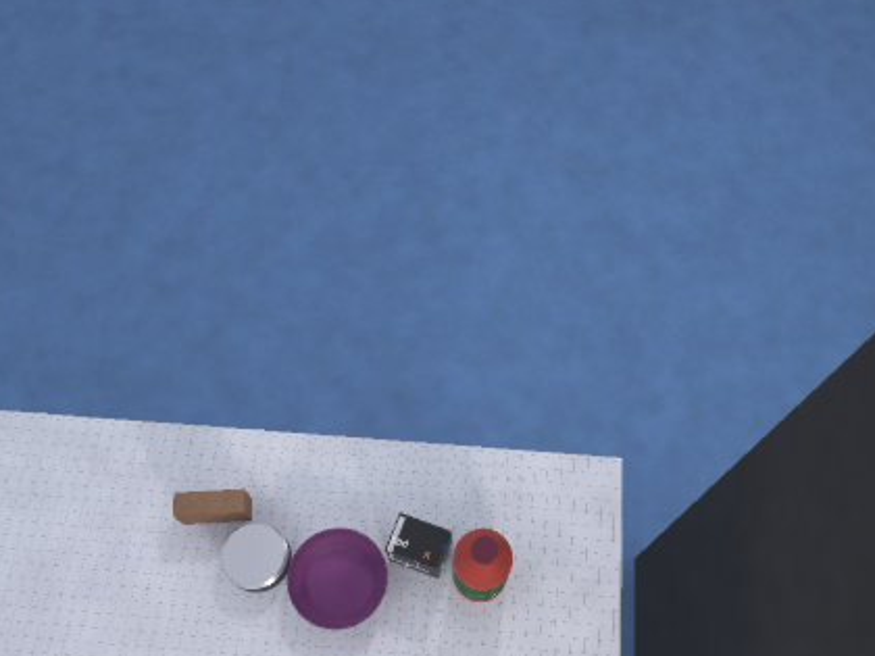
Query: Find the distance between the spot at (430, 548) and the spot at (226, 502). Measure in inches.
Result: 10 inches.
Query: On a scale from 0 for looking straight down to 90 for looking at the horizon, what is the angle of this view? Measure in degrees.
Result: 25 deg.
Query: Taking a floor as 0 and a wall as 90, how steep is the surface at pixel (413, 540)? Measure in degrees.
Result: 0 deg.
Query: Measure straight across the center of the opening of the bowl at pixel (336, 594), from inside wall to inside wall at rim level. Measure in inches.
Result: 5 inches.
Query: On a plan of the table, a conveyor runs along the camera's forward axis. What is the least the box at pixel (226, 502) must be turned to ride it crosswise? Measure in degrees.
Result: 3 deg.
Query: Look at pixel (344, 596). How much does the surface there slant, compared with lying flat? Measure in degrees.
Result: 0 deg.
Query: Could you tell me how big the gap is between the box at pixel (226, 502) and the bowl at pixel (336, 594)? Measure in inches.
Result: 3 inches.
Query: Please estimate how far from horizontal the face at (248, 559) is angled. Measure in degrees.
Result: 0 deg.
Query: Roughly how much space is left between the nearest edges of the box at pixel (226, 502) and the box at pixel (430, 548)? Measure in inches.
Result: 7 inches.
